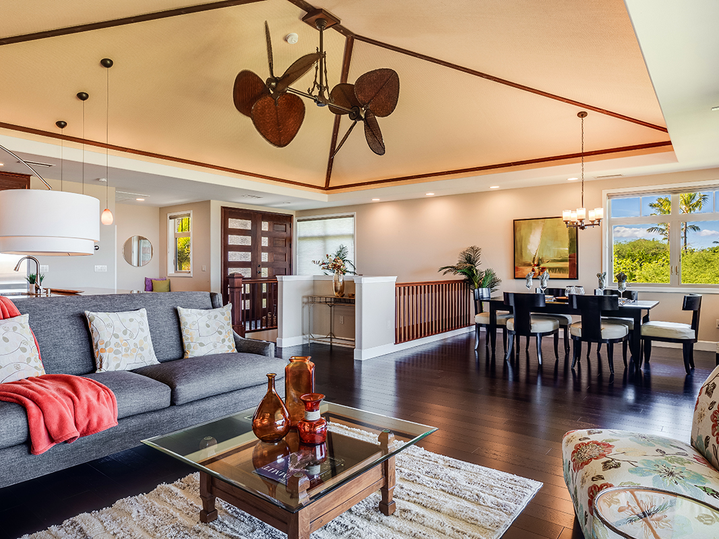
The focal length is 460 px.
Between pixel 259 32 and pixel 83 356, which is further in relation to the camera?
pixel 259 32

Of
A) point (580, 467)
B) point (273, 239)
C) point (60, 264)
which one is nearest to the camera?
point (580, 467)

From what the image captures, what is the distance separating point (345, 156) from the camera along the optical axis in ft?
27.3

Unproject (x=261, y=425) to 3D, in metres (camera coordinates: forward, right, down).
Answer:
(2.10, -0.45, 0.72)

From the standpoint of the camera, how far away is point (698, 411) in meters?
2.07

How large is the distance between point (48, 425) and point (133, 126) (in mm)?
4801

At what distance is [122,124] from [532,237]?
252 inches

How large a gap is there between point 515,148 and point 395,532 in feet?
20.4

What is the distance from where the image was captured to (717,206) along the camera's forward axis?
6.46m

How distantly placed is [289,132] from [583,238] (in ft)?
17.7

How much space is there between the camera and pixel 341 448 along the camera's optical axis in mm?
2112

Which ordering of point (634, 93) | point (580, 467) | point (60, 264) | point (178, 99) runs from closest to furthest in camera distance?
1. point (580, 467)
2. point (634, 93)
3. point (178, 99)
4. point (60, 264)

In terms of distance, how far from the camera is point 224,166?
7.67 meters

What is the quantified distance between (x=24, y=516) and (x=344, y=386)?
9.13ft

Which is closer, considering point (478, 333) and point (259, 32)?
point (259, 32)

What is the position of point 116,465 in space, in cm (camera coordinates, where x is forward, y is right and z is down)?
(272, -146, 118)

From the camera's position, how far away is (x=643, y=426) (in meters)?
3.41

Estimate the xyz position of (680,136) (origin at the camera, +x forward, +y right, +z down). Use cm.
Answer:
(478, 329, -137)

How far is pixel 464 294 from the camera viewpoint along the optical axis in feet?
27.0

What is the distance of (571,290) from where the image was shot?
239 inches

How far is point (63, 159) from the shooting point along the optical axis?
227 inches

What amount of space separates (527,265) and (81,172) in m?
7.03

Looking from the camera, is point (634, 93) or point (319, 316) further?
point (319, 316)
